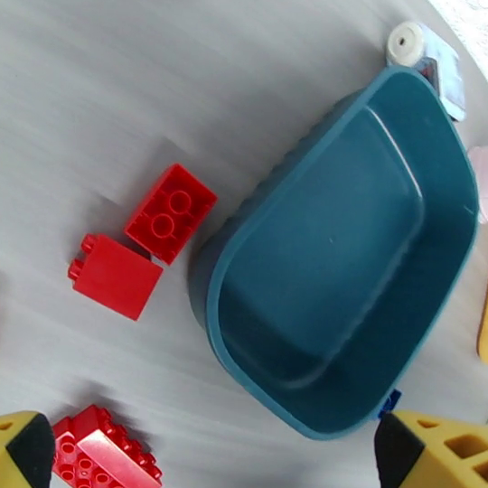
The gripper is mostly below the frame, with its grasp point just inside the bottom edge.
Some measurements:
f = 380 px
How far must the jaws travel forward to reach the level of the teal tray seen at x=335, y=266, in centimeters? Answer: The teal tray seen at x=335, y=266: 18.7 cm.
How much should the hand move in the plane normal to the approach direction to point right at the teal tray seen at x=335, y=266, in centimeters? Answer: You'd move 10.1 cm right and 4.6 cm down.
